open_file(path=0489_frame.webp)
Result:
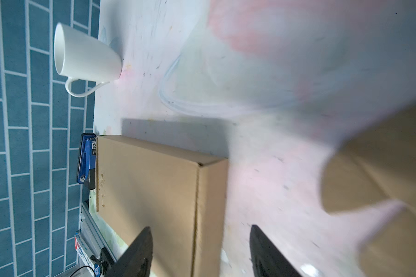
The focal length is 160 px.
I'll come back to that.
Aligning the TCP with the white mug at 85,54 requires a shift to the left.
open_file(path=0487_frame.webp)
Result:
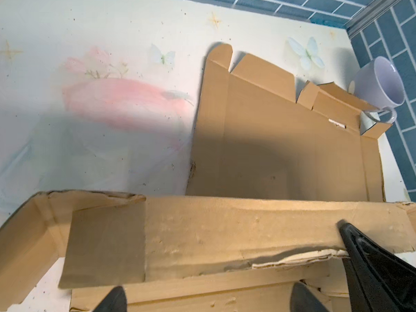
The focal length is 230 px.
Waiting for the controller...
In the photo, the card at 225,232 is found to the right of the gripper.
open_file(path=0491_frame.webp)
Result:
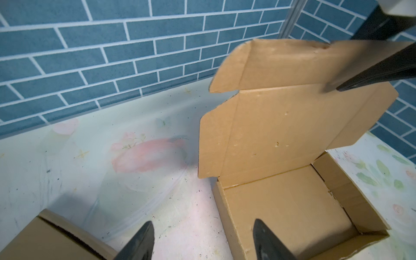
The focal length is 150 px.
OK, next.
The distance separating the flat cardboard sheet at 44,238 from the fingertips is 25.0 centimeters.
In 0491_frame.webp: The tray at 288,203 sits 30.7 centimeters from the gripper's fingertips.
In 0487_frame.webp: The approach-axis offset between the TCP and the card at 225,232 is 6.5 centimeters.
